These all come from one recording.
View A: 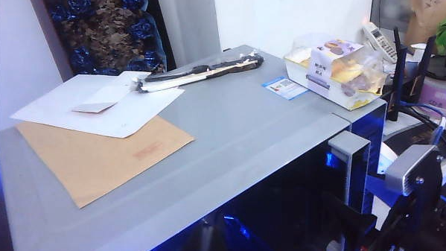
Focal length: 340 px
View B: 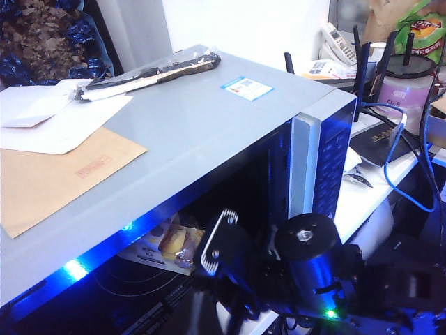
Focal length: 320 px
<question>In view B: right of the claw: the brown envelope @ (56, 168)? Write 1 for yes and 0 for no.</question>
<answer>0</answer>
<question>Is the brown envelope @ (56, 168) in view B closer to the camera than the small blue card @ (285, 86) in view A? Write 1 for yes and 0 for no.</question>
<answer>1</answer>
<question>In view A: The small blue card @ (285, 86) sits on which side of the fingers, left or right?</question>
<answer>right</answer>
